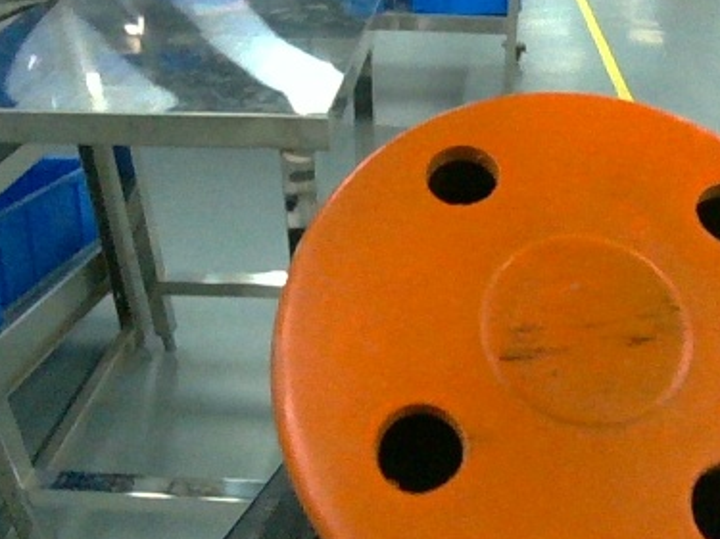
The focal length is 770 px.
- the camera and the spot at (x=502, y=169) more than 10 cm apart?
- no
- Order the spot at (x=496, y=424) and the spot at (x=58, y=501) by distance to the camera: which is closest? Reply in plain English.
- The spot at (x=496, y=424) is nearer.
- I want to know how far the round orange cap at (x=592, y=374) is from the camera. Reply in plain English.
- Depth: 8 cm.
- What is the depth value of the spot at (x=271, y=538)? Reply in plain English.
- About 8 cm.
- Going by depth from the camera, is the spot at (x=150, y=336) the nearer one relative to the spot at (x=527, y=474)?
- no
